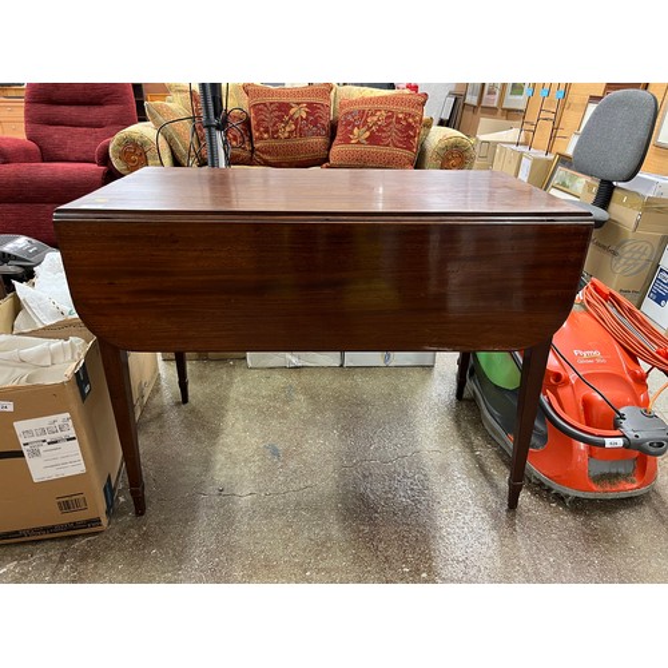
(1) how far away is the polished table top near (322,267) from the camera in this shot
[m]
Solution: 1.08 m.
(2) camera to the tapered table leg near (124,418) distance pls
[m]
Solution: 1.24 m.
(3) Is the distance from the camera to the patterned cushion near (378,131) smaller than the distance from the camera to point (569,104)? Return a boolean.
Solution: True
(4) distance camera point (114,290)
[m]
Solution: 1.08 m.
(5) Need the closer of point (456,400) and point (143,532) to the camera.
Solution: Point (143,532).
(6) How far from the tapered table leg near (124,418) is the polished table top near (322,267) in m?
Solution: 0.54 m.
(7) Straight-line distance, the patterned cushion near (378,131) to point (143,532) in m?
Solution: 1.56 m.
